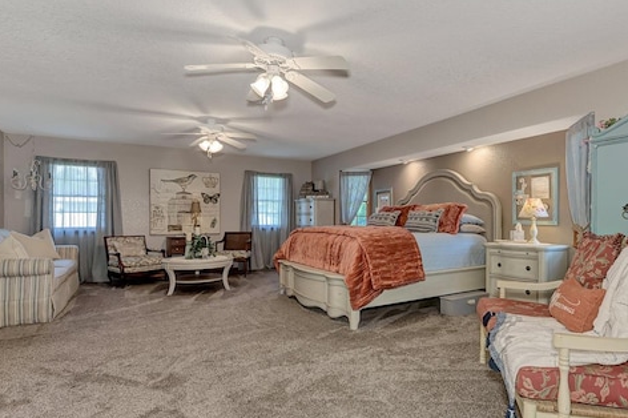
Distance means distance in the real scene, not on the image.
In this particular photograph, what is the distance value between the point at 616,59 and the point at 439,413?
3.12 meters

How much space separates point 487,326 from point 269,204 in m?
6.42

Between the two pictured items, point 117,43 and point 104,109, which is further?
point 104,109

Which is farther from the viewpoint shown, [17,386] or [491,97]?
[491,97]

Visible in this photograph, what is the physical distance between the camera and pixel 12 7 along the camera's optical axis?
259cm

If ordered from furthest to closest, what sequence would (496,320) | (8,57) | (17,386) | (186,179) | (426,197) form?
1. (186,179)
2. (426,197)
3. (8,57)
4. (17,386)
5. (496,320)

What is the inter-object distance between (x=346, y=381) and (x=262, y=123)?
3776mm

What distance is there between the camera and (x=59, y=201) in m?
6.78

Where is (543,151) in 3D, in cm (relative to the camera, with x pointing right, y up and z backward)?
(269, 67, -413)

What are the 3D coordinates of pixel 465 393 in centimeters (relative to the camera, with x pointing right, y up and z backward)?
(96, -117, -226)

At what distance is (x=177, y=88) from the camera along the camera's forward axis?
4000 millimetres

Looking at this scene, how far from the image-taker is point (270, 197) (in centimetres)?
829

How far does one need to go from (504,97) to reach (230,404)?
154 inches

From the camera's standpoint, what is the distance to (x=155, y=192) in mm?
7320

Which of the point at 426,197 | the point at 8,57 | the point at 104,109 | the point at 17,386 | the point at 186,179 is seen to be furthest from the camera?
the point at 186,179

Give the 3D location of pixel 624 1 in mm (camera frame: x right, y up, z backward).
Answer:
(1903, 1264, -2130)

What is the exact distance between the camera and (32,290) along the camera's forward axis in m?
4.13

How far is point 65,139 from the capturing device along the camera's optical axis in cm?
681

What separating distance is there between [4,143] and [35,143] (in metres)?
0.37

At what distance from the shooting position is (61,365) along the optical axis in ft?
9.74

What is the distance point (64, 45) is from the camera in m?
3.12

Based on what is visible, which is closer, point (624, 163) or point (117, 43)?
point (624, 163)

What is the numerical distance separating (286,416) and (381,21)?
8.29 ft
